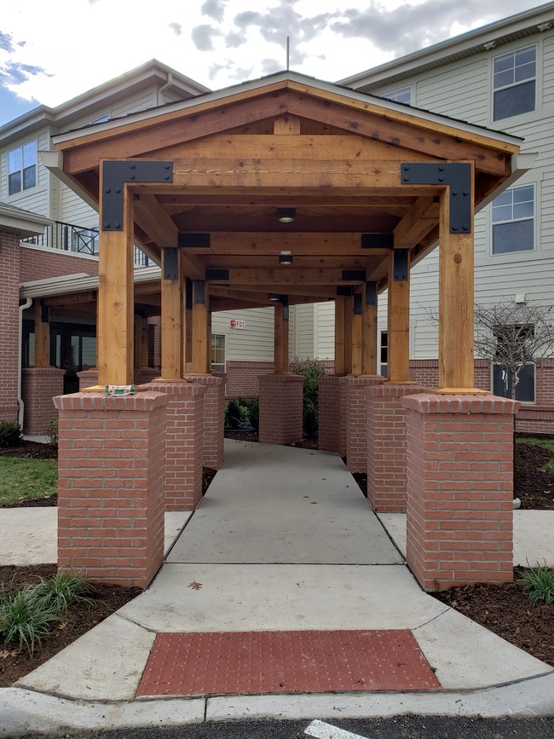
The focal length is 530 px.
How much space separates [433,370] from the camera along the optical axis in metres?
15.0

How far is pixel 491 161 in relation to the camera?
437 centimetres

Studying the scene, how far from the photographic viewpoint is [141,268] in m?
11.2

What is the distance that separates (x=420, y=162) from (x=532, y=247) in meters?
10.6

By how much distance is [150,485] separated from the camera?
4.09 meters

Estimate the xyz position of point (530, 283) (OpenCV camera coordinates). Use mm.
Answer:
(6425, -2181, 13500)

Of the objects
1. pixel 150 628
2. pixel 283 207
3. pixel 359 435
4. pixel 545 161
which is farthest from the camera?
pixel 545 161

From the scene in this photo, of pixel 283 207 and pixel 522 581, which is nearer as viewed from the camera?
pixel 522 581

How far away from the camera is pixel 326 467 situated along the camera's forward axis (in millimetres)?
8891

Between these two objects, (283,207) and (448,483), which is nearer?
(448,483)

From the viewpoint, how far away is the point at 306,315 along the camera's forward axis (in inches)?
791

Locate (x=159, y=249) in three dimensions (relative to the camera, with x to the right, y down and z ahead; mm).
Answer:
(-1679, -1722, 7633)

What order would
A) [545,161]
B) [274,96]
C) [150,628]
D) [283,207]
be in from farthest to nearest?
1. [545,161]
2. [283,207]
3. [274,96]
4. [150,628]

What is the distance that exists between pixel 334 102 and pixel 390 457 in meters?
3.79

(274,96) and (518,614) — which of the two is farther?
(274,96)

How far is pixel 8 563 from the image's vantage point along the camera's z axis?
4469 millimetres

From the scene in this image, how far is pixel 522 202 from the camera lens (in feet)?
44.9

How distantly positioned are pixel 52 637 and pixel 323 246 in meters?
5.38

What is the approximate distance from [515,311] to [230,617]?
30.9 ft

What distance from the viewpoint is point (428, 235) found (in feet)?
22.9

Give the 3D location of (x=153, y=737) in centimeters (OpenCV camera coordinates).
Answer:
(-57, 169, 245)

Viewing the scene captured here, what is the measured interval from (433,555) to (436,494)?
46 centimetres

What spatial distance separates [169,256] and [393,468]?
3763 millimetres
